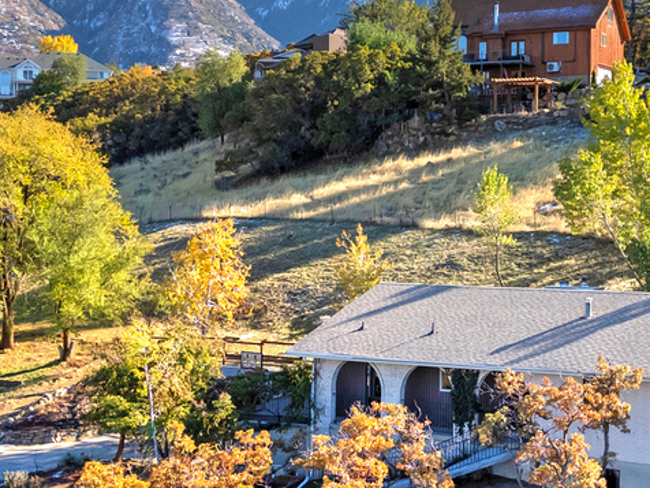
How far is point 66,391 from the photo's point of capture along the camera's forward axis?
35.5 metres

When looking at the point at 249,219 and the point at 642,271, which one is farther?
the point at 249,219

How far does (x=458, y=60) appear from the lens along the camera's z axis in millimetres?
60985

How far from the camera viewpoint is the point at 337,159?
64.5m

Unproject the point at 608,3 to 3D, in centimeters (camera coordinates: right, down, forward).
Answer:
(2289, -1946, 6559)

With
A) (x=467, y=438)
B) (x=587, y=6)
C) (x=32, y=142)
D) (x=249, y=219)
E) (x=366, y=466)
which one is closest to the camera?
(x=366, y=466)

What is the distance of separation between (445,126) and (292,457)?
41504 millimetres

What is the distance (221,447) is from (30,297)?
2201 centimetres

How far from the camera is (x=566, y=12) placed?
6647cm

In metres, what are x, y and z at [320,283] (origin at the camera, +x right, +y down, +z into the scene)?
(-0.17, 2.03, 43.11)

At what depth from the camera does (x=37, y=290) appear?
44.0 metres

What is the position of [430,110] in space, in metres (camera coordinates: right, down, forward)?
(7.87, -9.88, 61.27)

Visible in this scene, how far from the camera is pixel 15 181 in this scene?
41.2 m

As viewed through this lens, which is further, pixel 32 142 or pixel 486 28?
pixel 486 28

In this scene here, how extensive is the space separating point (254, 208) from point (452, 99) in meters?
17.3

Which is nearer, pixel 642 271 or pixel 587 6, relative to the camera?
pixel 642 271

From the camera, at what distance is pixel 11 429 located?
3314 centimetres

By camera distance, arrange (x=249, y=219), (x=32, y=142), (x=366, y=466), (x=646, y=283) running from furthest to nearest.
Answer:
1. (x=249, y=219)
2. (x=32, y=142)
3. (x=646, y=283)
4. (x=366, y=466)

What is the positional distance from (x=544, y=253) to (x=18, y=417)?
25.1 meters

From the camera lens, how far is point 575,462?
667 inches

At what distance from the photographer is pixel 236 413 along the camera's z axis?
27.3 m

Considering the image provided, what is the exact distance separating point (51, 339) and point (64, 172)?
8.23m

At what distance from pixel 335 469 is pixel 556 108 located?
162 ft
